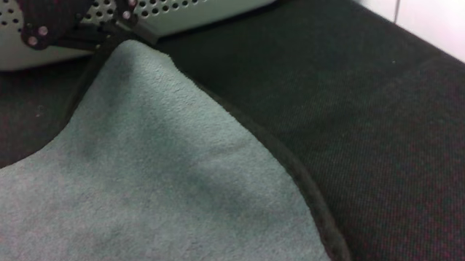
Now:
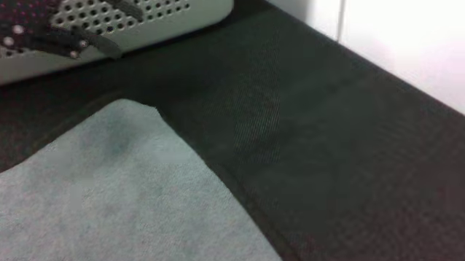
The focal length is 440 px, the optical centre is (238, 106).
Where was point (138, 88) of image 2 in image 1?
[191, 68]
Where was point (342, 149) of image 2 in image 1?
[404, 133]
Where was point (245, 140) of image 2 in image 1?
[301, 121]
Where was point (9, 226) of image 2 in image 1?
[72, 197]
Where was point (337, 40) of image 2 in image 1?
[395, 20]
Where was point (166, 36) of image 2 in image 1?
[218, 17]
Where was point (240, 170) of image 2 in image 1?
[296, 151]
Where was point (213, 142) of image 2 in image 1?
[269, 123]
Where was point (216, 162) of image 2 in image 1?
[271, 142]
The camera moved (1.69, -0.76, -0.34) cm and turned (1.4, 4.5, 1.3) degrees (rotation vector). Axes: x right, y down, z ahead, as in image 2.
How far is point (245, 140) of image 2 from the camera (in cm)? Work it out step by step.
Same point in image 1: (301, 121)
Lens distortion: small
Corrected for the turn = (301, 121) rotated by (-1.4, -4.5, -1.3) degrees = (267, 131)
Disparity in x = 267 - 245 = 22 px
Pixels from centre = 267 - 238 = 29 px
Depth = (focal length · move right - pixels from centre · move ahead) / disparity = (440 · 1.69 - 29 · (-0.34)) / 22 = (743.6 - (-9.86)) / 22 = 753.46 / 22 = 34.2 cm
